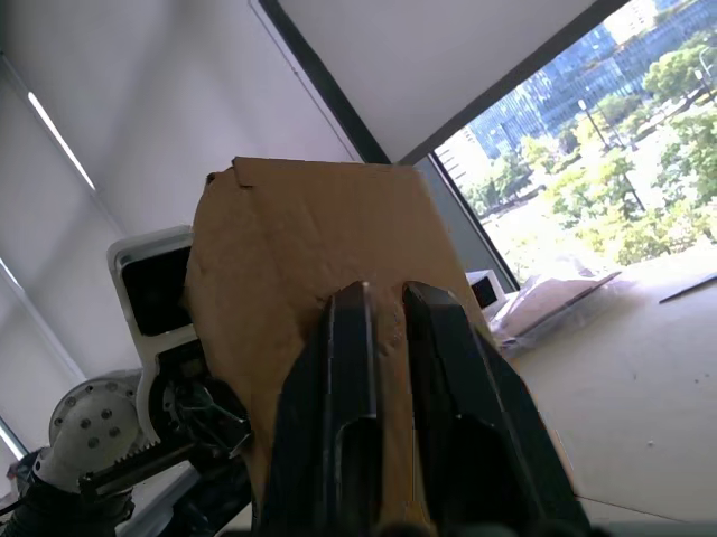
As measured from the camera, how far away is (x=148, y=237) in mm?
202

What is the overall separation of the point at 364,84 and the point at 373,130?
85mm

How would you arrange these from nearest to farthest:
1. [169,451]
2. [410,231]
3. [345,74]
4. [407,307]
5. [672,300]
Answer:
[407,307], [410,231], [169,451], [672,300], [345,74]

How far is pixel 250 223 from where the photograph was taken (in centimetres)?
10.4

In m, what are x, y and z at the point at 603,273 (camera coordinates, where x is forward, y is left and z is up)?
(0.515, -0.297, -0.009)

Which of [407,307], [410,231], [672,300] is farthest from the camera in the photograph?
[672,300]

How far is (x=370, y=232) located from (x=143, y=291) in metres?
0.129

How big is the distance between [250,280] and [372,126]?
0.789 metres

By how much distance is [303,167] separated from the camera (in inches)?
4.67

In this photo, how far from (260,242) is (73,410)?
0.756ft

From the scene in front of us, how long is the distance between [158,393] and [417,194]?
6.27 inches

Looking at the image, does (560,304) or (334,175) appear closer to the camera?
(334,175)

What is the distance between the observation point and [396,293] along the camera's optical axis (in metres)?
0.112

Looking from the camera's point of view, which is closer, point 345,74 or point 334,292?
point 334,292

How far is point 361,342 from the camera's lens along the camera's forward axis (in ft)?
0.236

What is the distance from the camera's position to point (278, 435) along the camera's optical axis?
2.53 inches

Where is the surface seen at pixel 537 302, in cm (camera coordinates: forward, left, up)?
(53.6, -22.6, -4.5)

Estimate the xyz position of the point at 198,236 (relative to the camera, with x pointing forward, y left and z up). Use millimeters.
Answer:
(129, 45, 9)

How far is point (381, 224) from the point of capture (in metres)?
0.125

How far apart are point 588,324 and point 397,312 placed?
0.444m

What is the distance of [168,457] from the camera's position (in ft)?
0.625

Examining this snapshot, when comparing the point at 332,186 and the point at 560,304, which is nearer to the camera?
the point at 332,186

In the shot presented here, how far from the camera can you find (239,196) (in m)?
0.107
